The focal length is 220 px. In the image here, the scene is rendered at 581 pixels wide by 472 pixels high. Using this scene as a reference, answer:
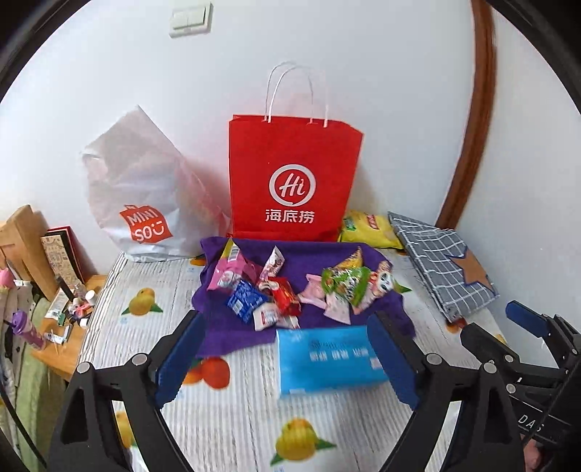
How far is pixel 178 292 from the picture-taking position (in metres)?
0.369

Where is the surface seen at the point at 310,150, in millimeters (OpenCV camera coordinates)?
(40, -171, 347)

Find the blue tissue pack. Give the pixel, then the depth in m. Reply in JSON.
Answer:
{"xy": [327, 359], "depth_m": 0.246}

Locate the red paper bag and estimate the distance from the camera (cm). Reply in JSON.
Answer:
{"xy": [294, 182], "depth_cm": 38.6}

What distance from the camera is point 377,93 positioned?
39.4cm

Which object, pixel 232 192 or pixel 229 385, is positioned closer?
pixel 229 385

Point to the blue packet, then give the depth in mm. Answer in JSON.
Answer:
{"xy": [245, 300], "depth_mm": 331}

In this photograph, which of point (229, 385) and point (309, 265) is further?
point (309, 265)

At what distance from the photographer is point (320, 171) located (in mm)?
375

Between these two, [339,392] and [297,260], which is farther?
[297,260]

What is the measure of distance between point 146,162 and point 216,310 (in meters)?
0.254

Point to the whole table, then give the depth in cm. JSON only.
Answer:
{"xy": [232, 418], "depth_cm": 22.3}

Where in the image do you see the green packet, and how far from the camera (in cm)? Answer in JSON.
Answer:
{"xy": [345, 283], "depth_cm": 34.5}

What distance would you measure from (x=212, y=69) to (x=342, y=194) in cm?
37.8

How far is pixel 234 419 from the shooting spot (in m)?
0.222

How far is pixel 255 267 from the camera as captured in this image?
1.308ft

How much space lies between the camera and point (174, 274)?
1.317ft

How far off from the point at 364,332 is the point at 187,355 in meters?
0.256

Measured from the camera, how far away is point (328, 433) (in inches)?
8.45

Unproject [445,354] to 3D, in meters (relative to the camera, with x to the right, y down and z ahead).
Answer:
(0.292, 0.188, 0.301)

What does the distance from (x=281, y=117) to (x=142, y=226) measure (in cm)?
34.5

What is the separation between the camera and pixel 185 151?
1.398 feet

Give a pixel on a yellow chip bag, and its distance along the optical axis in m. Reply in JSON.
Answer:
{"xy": [367, 229], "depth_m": 0.511}
